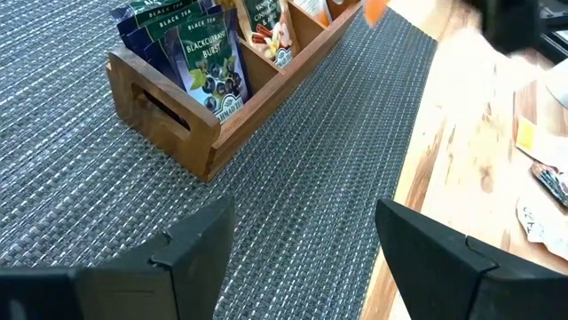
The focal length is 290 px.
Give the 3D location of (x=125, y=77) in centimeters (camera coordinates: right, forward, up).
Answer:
(-9.3, 16.5, 4.9)

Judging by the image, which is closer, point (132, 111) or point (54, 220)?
point (54, 220)

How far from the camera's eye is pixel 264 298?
0.586 ft

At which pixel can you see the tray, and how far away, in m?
[204,116], 0.155 m

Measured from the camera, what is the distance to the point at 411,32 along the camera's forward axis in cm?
39.8

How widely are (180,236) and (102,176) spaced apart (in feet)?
0.452

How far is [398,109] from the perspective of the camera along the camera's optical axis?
31.0 cm

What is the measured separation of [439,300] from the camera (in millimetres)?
72

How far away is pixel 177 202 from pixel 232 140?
5.4cm

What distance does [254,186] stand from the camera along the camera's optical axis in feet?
0.694

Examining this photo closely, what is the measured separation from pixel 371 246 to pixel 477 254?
165 mm

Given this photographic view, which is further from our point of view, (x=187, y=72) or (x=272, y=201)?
(x=272, y=201)

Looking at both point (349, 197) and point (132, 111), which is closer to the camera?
point (132, 111)

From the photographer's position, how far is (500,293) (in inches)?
2.15

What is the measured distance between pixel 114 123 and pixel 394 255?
194 mm

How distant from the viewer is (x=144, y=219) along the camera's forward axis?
0.576 feet

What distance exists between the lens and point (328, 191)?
0.231 metres

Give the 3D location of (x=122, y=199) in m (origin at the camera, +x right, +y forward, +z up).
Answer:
(-0.101, 0.176, -0.023)
